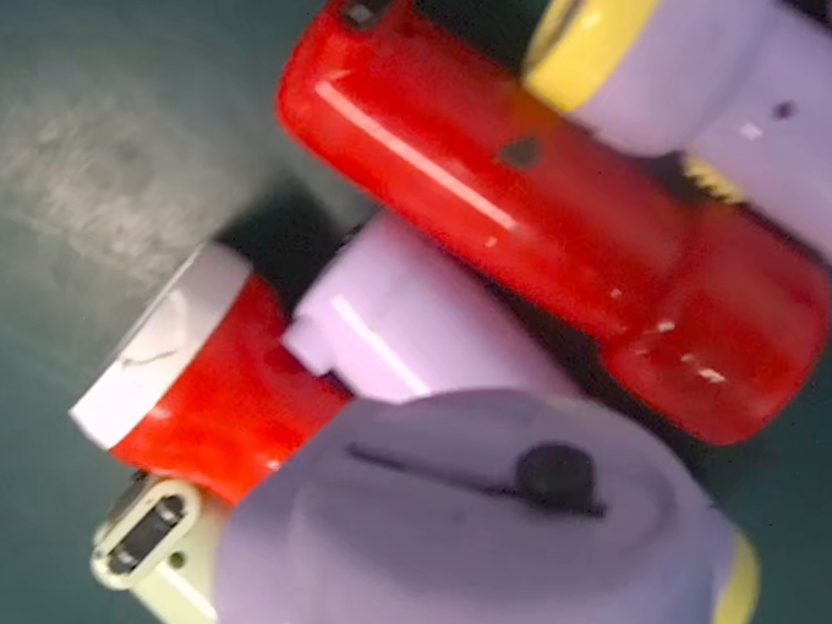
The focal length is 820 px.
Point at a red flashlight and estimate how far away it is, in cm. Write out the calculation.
Position in the image: (701, 302)
Endpoints: (307, 29), (802, 383)
Apparent size = √((802 - 307)² + (383 - 29)²) = 609 px
Physical size ≈ 12.3 cm
Depth = focal length · physical size / apparent size = 820 · 12.3 / 609 = 16.6 cm
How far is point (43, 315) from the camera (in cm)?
21.2
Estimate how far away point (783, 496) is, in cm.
22.7
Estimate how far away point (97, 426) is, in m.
0.172
